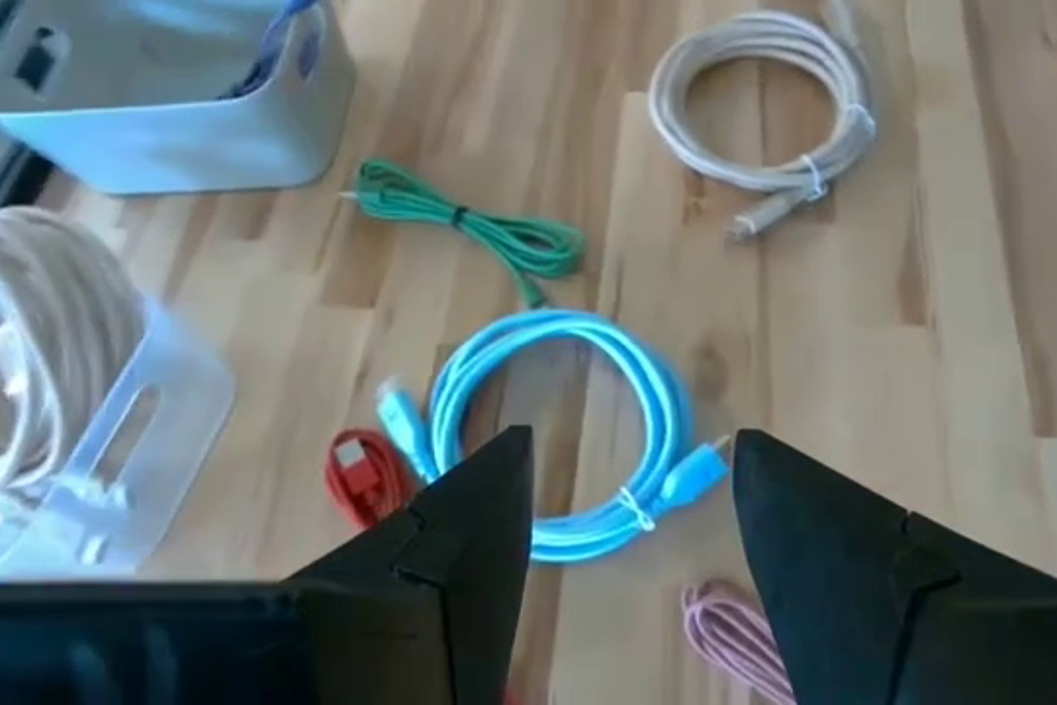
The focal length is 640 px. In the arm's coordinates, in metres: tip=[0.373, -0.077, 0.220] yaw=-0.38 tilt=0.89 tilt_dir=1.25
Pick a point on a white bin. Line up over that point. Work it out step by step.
White bin: pixel (128, 118)
Where the gripper would land: (634, 633)
Gap right in the picture ≈ -0.280 m
Gap up in the picture ≈ 0.263 m
Picture right, in the arm's axes = (cos(yaw), sin(yaw)) = (cos(-0.38), sin(-0.38)) = (0.929, -0.371)
Picture up, in the arm's axes = (-sin(yaw), cos(yaw)) = (0.371, 0.929)
Move = gap right × picture right + gap up × picture up = -0.280 × (0.929, -0.371) + 0.263 × (0.371, 0.929) = (-0.163, 0.348) m
Goal = tip + move = (0.373, -0.077) + (-0.163, 0.348) = (0.210, 0.271) m
Length of the move = √((-0.163)² + 0.348²) = 0.384 m
Lined up before moving (within 0.02 m)? 0.384 ≥ 0.02, so no
